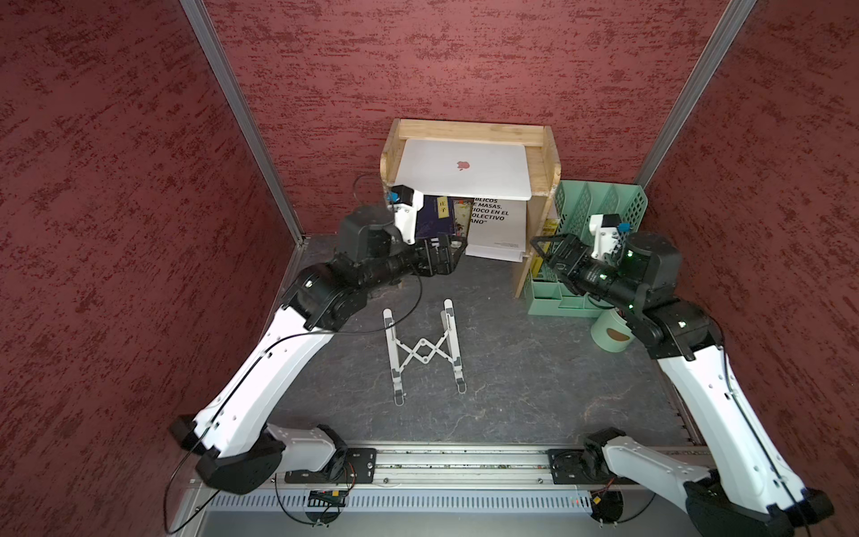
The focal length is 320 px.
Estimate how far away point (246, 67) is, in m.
0.819
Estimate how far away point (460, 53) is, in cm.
78.8
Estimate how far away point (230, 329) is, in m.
0.870
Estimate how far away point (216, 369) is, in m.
0.818
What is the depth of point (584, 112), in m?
0.903
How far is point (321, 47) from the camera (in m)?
0.781
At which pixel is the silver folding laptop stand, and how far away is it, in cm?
(424, 350), 88.0 cm
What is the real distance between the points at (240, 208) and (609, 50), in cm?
104.2
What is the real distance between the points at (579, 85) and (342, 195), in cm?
79.1
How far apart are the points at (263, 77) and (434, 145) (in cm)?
47.7
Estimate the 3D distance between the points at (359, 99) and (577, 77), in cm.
57.4
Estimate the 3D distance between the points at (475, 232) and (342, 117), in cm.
49.6
